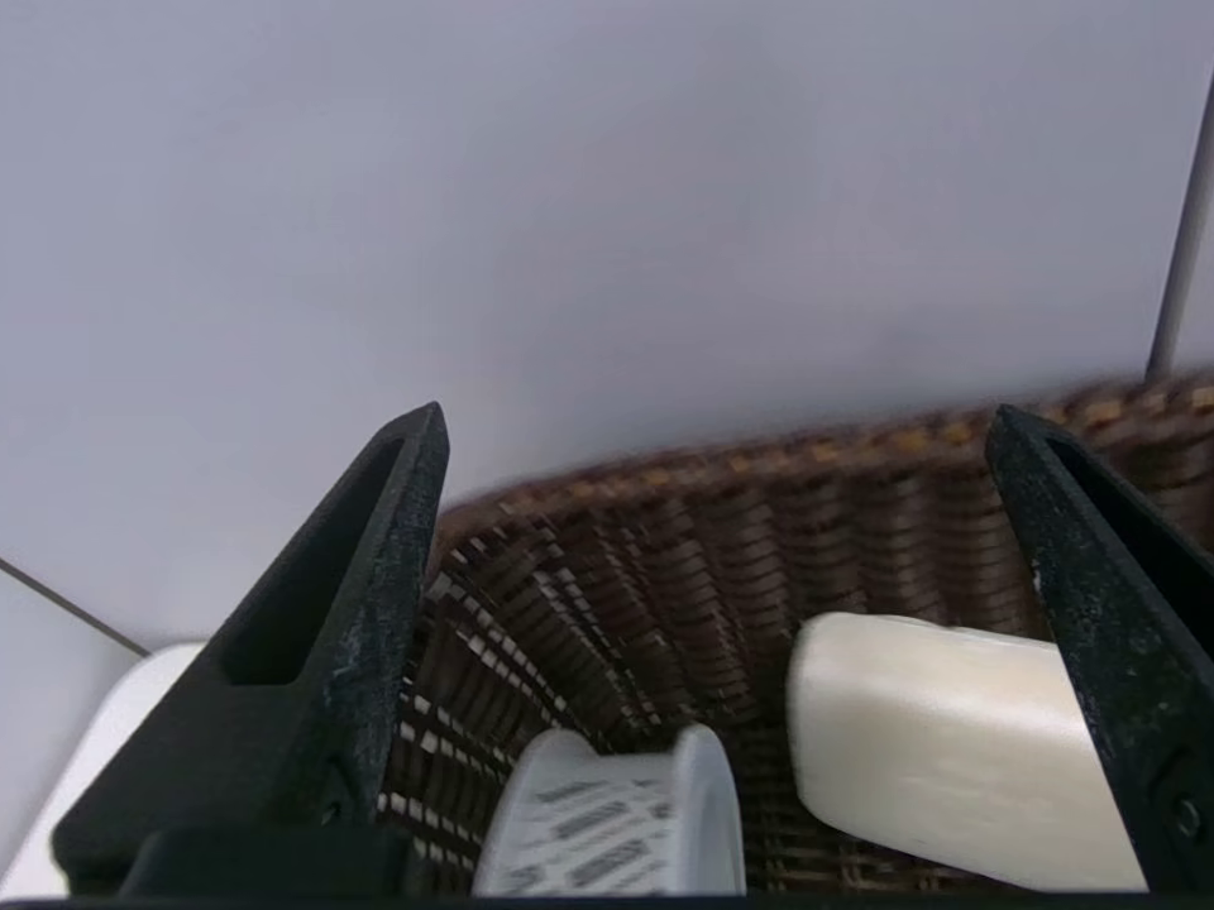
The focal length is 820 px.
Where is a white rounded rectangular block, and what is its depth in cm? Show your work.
Position in the image: (944, 753)
Opposite edges: (952, 864), (993, 633)
Span in pixels = √((993 − 952)² + (864 − 633)²) = 235 px
Real span ≈ 6.4 cm
Depth = focal length × real span ÷ span in pixels = 820 × 6.4 ÷ 235 = 22.3 cm
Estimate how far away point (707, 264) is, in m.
0.185
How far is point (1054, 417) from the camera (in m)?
0.194
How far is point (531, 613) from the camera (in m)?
0.230
